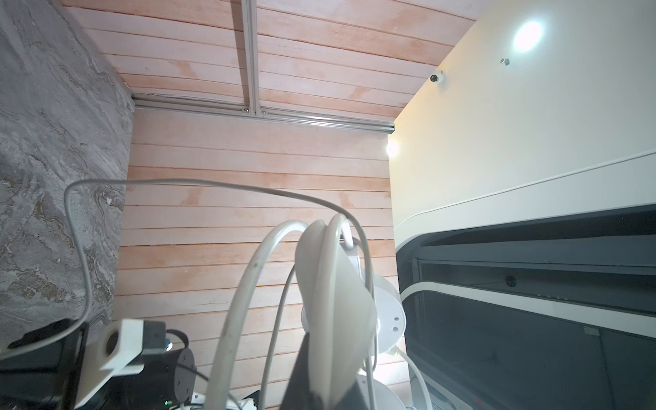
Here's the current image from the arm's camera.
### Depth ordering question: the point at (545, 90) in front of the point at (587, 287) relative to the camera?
yes

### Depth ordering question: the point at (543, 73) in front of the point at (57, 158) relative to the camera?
no

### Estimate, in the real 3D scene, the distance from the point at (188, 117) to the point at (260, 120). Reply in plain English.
Just about 24.5 cm.

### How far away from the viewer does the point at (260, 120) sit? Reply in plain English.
Somewhere near 87.2 cm.

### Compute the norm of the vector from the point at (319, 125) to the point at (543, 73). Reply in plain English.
Roughly 143.6 cm.

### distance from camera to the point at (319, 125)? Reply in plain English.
92.5 cm.

